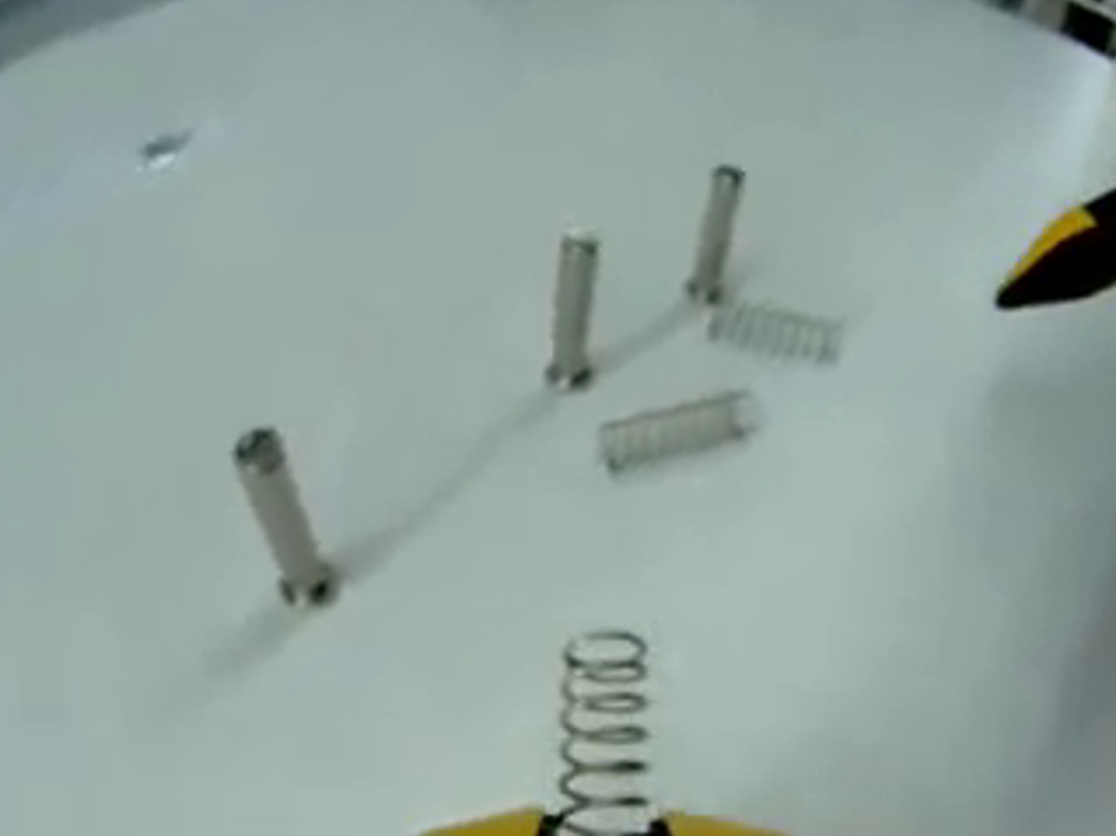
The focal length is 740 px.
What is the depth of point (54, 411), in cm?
23.5
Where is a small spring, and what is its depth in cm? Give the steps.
Position in the image: (771, 330)
Endpoints: (712, 317), (838, 346)
Size in the image = sqrt((838 - 712)^2 + (346 - 317)^2) = 129 px
Real size ≈ 5.1 cm
Depth = focal length * real size / size in the image = 740 * 5.1 / 129 = 29.3 cm
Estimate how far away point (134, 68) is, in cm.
52.1
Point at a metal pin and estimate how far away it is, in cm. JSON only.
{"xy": [306, 575], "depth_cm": 18.6}
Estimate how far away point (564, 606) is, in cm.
20.1
